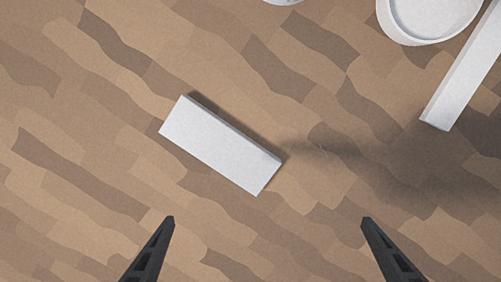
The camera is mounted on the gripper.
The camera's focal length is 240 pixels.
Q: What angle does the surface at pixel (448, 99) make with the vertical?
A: 90°.
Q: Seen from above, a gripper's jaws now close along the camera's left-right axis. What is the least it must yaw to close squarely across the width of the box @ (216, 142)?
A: 59°.
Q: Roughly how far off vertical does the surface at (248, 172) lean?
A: 90°.
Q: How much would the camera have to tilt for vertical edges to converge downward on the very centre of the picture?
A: 13°.
